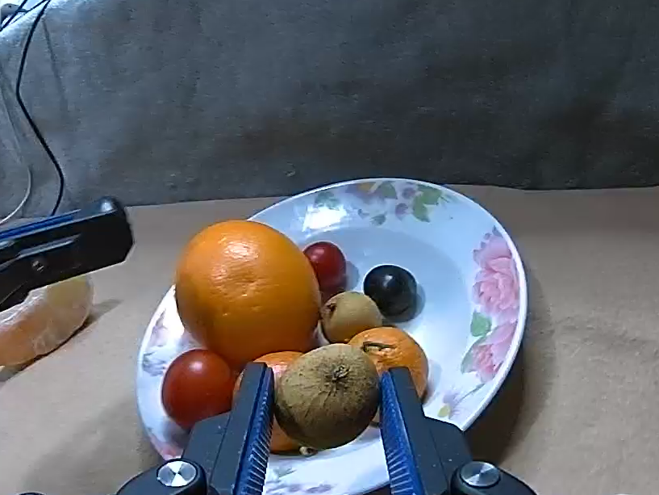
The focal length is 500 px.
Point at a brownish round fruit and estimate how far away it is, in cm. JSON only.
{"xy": [328, 391], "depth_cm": 11.2}
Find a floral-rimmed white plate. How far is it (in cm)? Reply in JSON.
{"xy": [472, 310], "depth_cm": 19.7}
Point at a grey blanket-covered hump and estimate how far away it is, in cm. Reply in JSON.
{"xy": [494, 15], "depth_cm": 21.1}
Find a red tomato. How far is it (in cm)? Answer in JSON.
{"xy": [198, 376], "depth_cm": 18.4}
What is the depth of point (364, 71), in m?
0.257
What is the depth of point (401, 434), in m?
0.090
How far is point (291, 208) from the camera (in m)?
0.280
